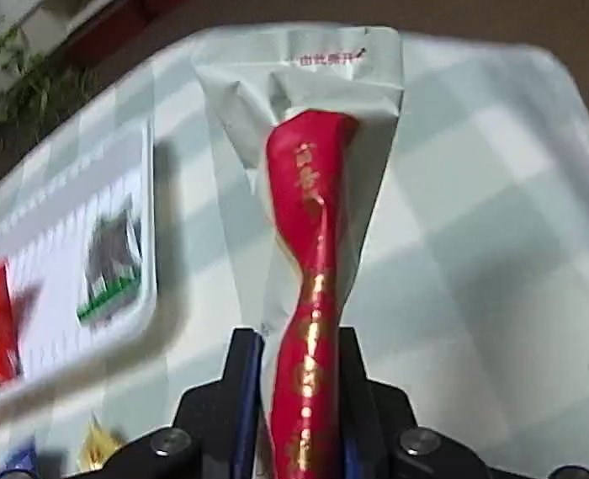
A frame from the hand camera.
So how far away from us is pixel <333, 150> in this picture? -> In camera coordinates, pixel <333, 150> has a depth of 9.8 centimeters.
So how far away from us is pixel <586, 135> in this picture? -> In camera coordinates, pixel <586, 135> has a depth of 23.6 centimeters.
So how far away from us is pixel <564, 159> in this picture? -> In camera coordinates, pixel <564, 159> has a depth of 22.0 centimeters.
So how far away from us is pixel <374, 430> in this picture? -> In camera coordinates, pixel <374, 430> has a depth of 8.3 centimeters.
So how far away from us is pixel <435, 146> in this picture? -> In camera coordinates, pixel <435, 146> has a depth of 26.0 centimeters.
